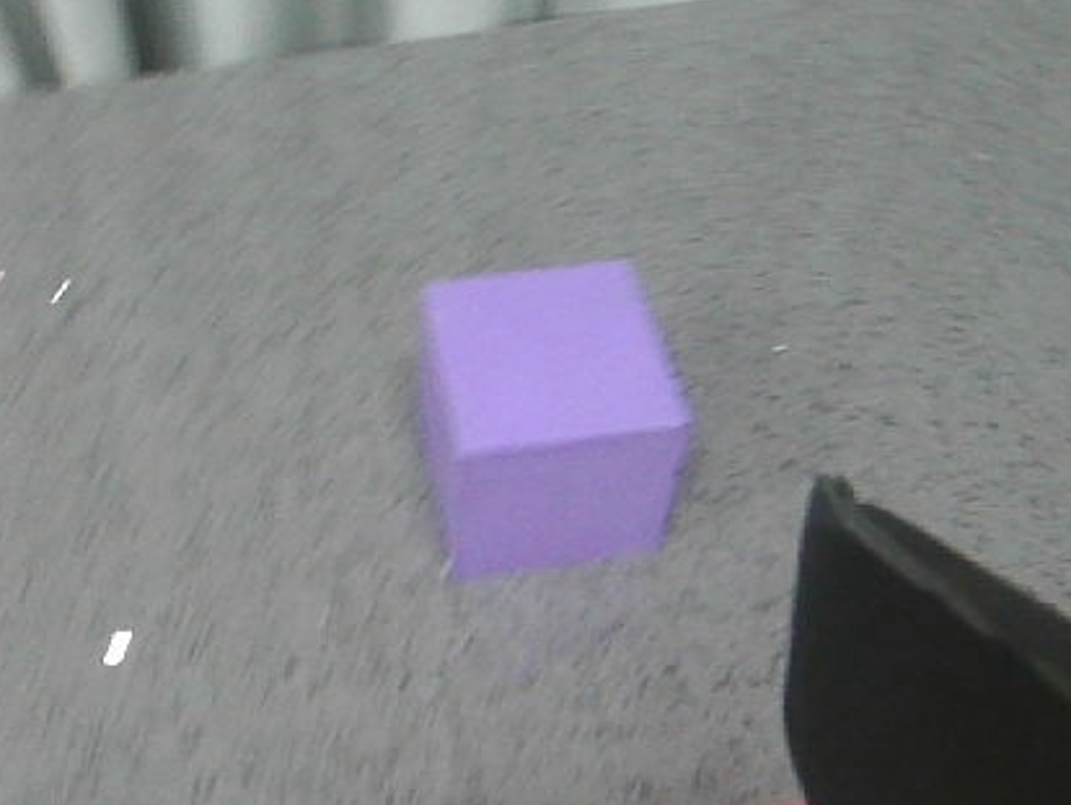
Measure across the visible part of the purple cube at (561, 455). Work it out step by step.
Real span ≈ 8.3 cm
Opposite edges: (538, 272), (575, 562)
Apparent span = √((575 - 538)² + (562 - 272)²) = 292 px
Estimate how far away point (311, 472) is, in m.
0.390
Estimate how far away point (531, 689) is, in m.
0.339
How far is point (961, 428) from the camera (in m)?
0.395
